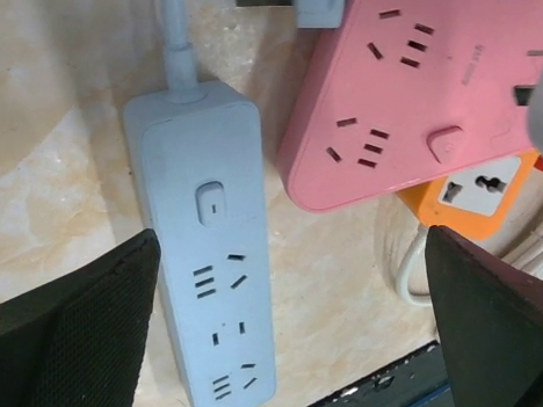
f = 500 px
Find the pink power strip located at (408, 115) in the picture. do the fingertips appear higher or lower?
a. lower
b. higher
a
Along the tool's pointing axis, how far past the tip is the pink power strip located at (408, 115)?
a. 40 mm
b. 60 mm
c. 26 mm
b
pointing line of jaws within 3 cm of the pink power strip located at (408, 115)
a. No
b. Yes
a
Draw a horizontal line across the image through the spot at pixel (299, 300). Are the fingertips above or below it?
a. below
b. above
b
